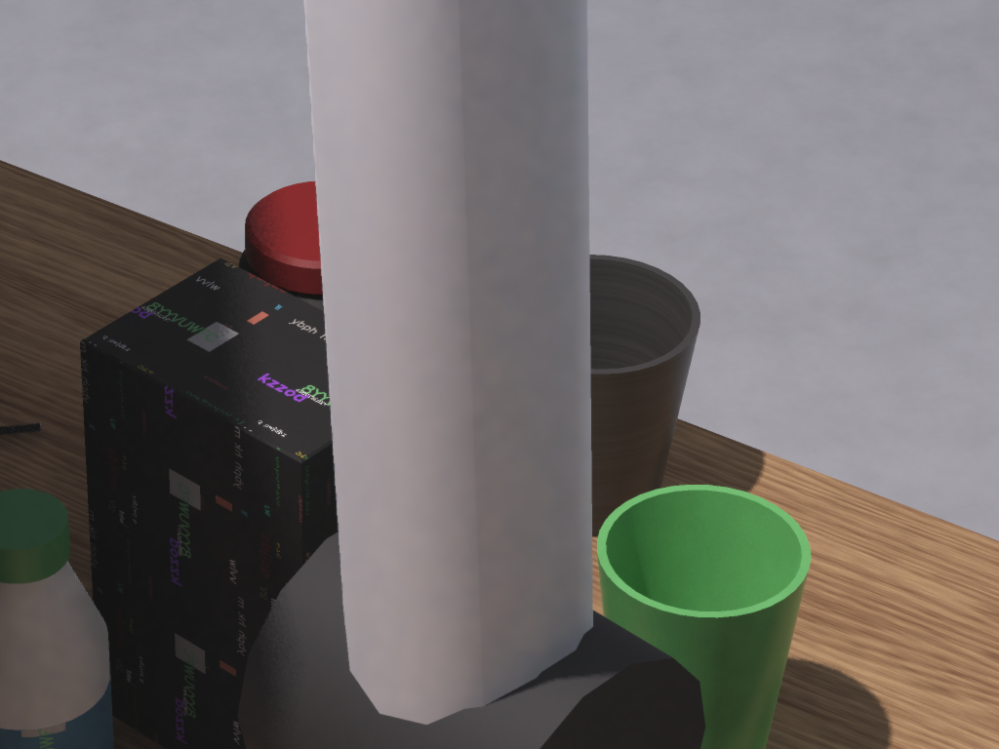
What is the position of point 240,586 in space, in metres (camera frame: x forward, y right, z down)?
(1.198, -0.083, 0.068)

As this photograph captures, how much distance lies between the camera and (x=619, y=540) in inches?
48.70

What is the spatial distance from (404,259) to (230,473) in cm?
23.5

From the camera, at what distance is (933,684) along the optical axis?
130.9cm

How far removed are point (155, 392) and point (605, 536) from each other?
0.16m

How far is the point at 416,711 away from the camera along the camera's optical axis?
1057mm

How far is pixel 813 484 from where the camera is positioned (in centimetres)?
140.1

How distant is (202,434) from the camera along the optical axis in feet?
3.85

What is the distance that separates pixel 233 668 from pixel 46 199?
381 mm

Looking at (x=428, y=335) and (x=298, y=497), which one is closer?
(x=428, y=335)

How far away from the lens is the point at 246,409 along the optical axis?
1.17 meters

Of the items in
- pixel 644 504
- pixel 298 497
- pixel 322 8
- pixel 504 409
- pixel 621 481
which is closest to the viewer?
pixel 322 8

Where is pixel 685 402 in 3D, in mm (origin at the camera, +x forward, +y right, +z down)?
(2677, 133, 20)

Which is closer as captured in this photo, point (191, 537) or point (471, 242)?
point (471, 242)

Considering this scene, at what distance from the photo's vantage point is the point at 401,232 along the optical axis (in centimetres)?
95.0

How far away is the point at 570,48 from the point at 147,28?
7.157ft

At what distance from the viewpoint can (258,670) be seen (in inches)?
43.02
